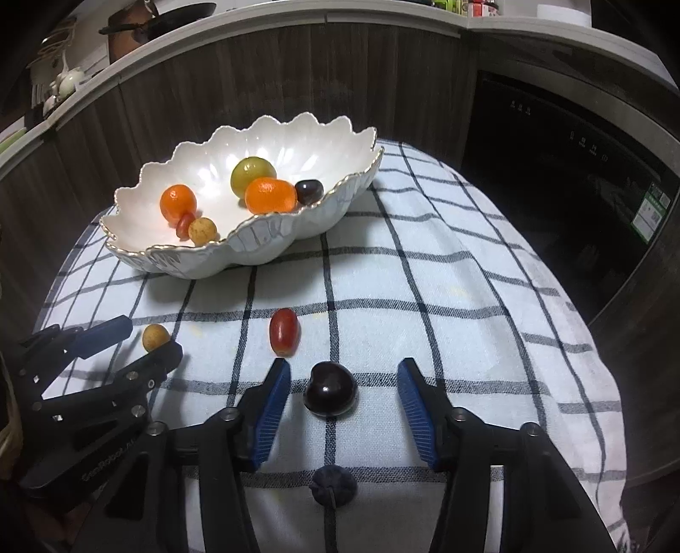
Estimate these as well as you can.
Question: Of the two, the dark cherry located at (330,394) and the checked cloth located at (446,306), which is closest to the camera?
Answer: The dark cherry

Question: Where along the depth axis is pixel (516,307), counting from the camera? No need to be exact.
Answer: 6 in

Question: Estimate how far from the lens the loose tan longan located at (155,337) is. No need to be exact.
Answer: 6 in

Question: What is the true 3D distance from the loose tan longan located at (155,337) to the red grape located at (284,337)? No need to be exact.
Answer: 4 in

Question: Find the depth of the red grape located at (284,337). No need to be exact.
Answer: 6 in

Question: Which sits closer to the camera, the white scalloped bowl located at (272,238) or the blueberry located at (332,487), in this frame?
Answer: The blueberry

